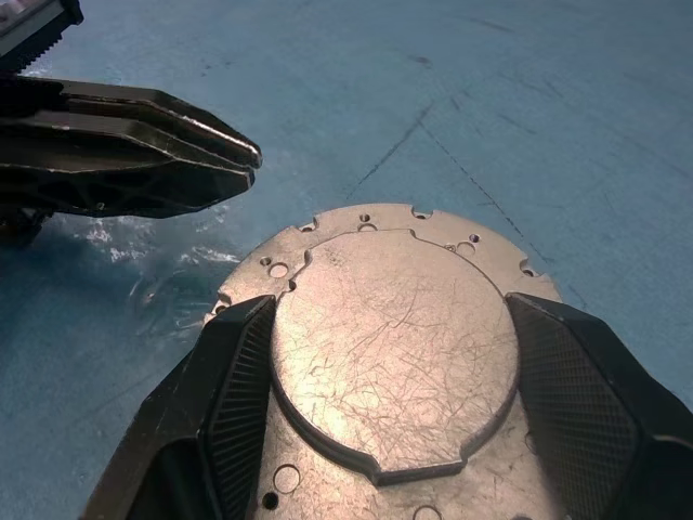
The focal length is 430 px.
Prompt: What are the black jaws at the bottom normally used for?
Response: They are used for gripping and holding objects.

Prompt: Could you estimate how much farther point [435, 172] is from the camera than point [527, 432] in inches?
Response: About 3.8 inches

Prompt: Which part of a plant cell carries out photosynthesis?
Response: The chloroplast.

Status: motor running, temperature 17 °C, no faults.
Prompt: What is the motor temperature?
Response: 17 °C.

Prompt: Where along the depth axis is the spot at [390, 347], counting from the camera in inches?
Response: About 3.6 inches

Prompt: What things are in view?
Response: A scratched round metal part with small holes, black gripper jaws, another black pointed tool and a blue surface.

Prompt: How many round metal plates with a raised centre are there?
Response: Just one.

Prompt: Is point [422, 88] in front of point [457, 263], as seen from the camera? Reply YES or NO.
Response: NO

